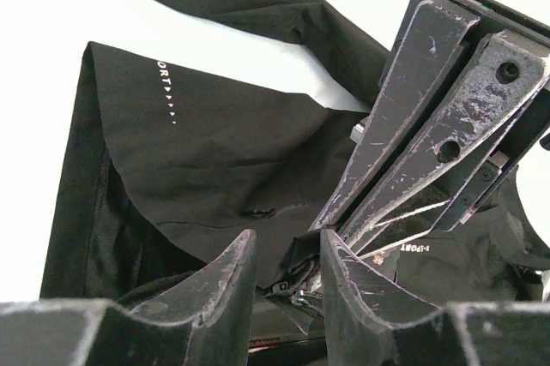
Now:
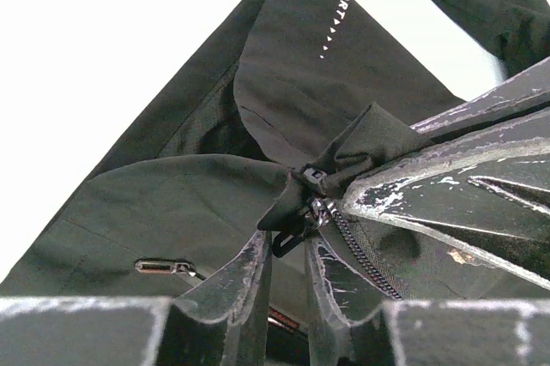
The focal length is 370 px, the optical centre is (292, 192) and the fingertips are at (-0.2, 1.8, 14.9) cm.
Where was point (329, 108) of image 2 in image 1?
[211, 167]
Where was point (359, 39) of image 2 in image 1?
[192, 92]
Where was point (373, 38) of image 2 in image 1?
[203, 84]
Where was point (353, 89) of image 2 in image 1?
[219, 140]
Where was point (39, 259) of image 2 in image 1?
out of view
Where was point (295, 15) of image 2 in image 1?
[132, 100]
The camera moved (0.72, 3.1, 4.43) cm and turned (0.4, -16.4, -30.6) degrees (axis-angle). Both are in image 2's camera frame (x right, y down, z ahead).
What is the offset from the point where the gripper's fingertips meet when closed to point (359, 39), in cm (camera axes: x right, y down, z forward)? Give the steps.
Same point in image 1: (192, 92)
Lens distortion: small
Without the rotation = (192, 92) rotated by (-0.4, 16.4, 30.6) degrees = (358, 87)
Parallax in y = 87 - 39 = 48 px
Pixels from centre = 87 - 192 = -105 px
Depth = (focal length * move down - pixels from centre * move ahead) / parallax = (370 * 3.1 - (-105) * 4.43) / 48 = (1147 - (-465.15)) / 48 = 1612.15 / 48 = 33.6 cm
Right of the camera = (x - centre x) * depth / focal length = (359 - 292) * 33.6 / 370 = 6.1 cm
Down from the camera = (y - centre y) * depth / focal length = (39 - 192) * 33.6 / 370 = -13.9 cm
From the fingertips = (right, down, depth) - fingertips = (6.1, -13.9, 33.6) - (-0.2, 1.8, 14.9) = (6.3, -15.7, 18.7) cm
Between the fingers? no
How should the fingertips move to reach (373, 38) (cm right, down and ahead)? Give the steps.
Same point in image 1: (203, 84)
Lens distortion: small
Without the rotation = (203, 84) rotated by (-0.4, 16.4, 30.6) degrees = (372, 85)
Parallax in y = 85 - 38 = 47 px
Pixels from centre = 85 - 192 = -107 px
Depth = (focal length * move down - pixels from centre * move ahead) / parallax = (370 * 3.1 - (-107) * 4.43) / 47 = (1147 - (-474.01)) / 47 = 1621.01 / 47 = 34.5 cm
Right of the camera = (x - centre x) * depth / focal length = (373 - 292) * 34.5 / 370 = 7.6 cm
Down from the camera = (y - centre y) * depth / focal length = (38 - 192) * 34.5 / 370 = -14.4 cm
From the fingertips = (right, down, depth) - fingertips = (7.6, -14.4, 34.5) - (-0.2, 1.8, 14.9) = (7.8, -16.2, 19.6) cm
Between the fingers? no
